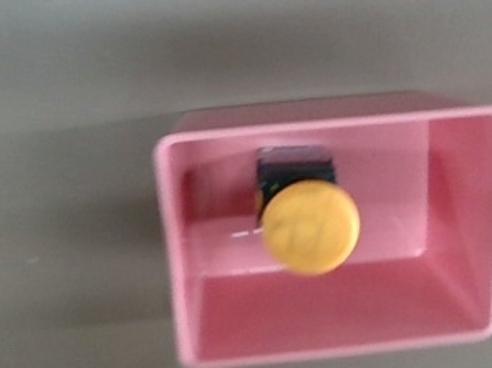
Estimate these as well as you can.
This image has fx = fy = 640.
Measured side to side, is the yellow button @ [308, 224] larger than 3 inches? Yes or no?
no
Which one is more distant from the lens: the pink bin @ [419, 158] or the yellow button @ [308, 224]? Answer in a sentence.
I'd go with the pink bin.
